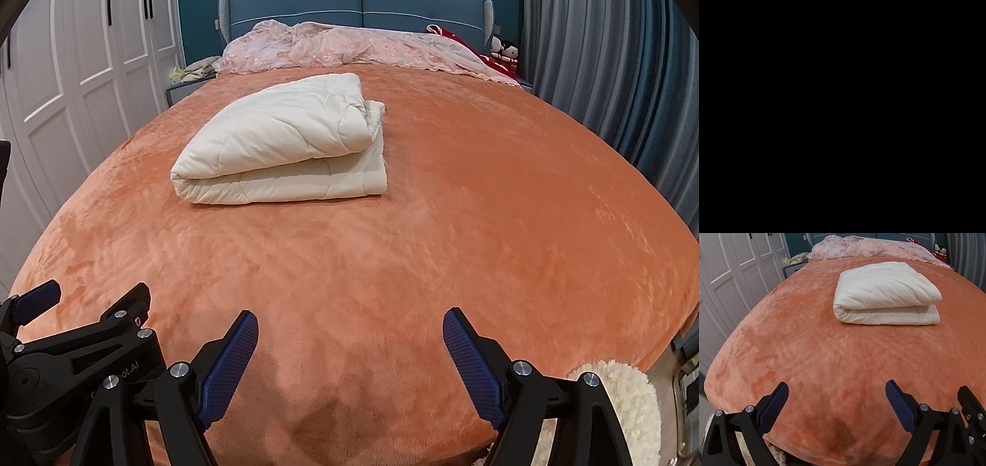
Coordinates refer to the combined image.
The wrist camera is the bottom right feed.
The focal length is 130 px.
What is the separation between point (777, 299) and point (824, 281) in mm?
247

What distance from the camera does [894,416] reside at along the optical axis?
0.152 m

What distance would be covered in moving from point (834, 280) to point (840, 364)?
0.489 m

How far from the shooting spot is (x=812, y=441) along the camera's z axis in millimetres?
144

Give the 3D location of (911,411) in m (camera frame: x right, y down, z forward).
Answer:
(0.045, 0.041, 0.067)

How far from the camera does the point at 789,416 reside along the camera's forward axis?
0.168 m

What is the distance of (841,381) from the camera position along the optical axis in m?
0.200

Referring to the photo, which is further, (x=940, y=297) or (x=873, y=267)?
(x=873, y=267)

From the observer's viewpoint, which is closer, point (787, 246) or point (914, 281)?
point (914, 281)

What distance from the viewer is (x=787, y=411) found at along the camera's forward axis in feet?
0.569

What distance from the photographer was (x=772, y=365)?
0.234 metres

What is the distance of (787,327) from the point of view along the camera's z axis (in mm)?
323

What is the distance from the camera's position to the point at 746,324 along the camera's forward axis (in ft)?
1.247

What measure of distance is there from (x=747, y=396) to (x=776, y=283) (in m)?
1.751

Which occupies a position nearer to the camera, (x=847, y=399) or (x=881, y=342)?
(x=847, y=399)

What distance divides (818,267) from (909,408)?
42.92 inches

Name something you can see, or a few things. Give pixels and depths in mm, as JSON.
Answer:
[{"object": "cream quilted duvet", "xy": [886, 294], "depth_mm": 223}, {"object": "orange plush bed cover", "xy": [815, 356], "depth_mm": 242}, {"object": "crumpled pink floral cover", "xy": [867, 247], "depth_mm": 1021}]

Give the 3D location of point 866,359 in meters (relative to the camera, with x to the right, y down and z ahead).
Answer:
(0.043, 0.018, 0.223)
